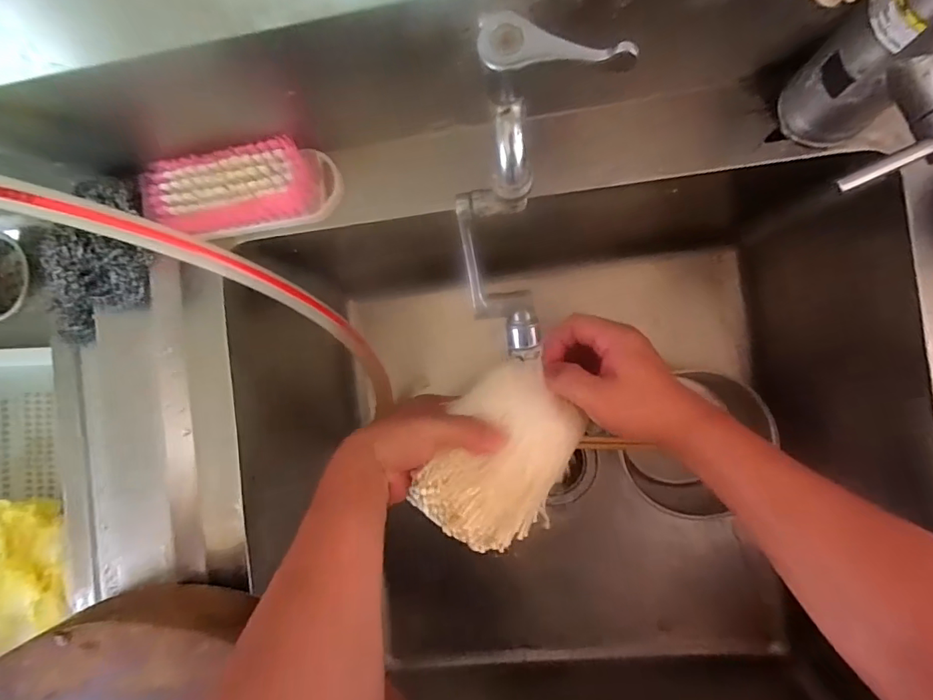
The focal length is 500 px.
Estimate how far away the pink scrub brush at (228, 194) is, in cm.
37.7
